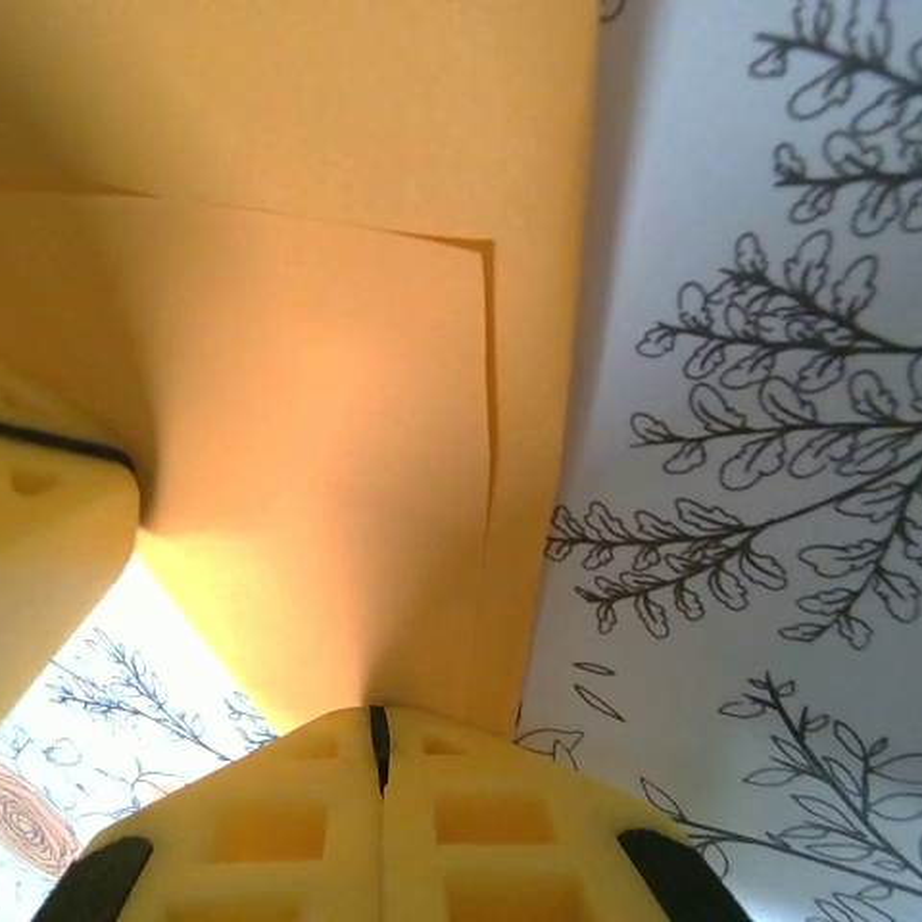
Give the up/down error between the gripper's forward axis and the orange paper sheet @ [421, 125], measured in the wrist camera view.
0.071 metres up

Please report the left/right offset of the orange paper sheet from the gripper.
0.002 metres to the right

